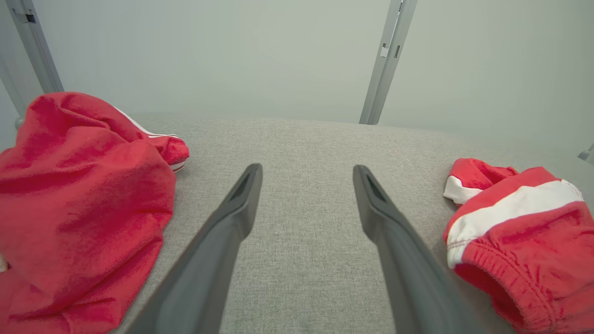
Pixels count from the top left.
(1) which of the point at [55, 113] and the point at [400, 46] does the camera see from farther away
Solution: The point at [400, 46]
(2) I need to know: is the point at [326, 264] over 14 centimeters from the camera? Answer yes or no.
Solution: Yes
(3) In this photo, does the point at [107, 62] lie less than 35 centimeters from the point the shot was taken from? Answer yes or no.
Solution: No
